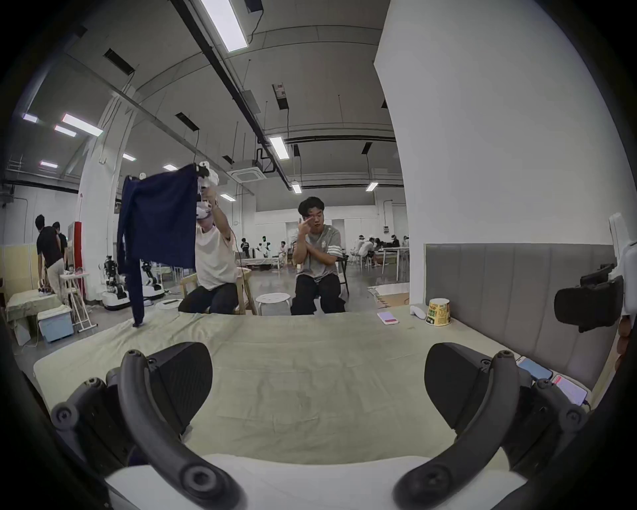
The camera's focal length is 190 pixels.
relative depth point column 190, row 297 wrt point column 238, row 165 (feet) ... -12.6
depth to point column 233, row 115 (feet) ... 14.8
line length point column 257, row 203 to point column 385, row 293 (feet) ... 23.7
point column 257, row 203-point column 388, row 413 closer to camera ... point column 388, row 413
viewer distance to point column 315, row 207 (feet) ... 4.9
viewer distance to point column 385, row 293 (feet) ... 9.9
